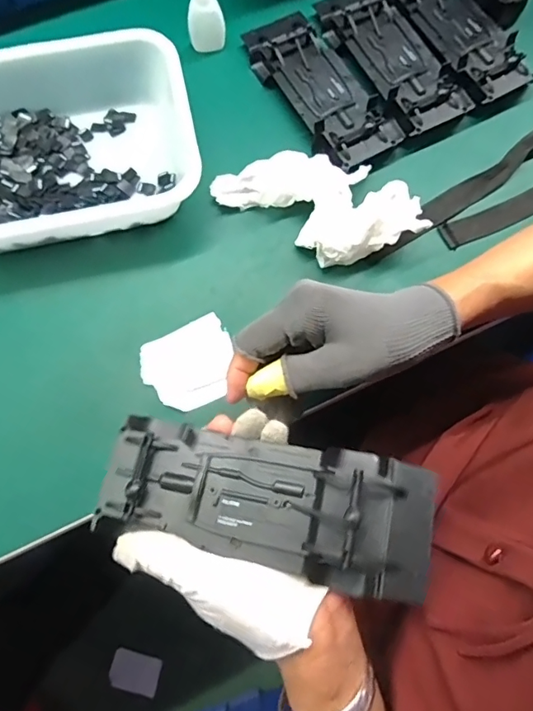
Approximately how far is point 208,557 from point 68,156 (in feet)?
1.299

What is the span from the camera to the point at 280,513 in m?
0.284

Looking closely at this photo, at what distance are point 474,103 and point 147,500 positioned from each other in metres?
0.465

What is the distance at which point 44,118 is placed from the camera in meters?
0.476

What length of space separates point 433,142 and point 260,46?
198mm

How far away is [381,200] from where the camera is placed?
0.429 m

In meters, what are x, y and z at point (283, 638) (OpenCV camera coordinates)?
(0.009, 0.149, 0.260)

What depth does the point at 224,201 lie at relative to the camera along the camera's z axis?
46.0 centimetres

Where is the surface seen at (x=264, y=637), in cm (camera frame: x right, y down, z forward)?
(-0.1, 14.9, 26.0)

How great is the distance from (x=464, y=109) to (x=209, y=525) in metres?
0.438

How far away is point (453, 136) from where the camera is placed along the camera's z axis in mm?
488

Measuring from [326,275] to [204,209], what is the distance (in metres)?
0.131

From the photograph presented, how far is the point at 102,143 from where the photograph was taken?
481 millimetres

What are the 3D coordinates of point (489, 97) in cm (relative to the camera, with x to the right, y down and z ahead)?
(21.5, -24.9, 47.6)

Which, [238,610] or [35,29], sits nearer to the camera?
[238,610]

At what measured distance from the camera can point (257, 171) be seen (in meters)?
0.451

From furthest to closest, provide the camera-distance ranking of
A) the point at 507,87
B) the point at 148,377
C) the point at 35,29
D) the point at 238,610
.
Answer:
the point at 35,29 → the point at 507,87 → the point at 148,377 → the point at 238,610

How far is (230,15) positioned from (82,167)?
8.92 inches

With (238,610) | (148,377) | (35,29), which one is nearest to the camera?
(238,610)

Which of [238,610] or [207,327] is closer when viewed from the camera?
[238,610]

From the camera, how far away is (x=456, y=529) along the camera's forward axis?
316 millimetres

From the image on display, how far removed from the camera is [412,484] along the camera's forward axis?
28.3 cm

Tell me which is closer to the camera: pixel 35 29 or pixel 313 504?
pixel 313 504
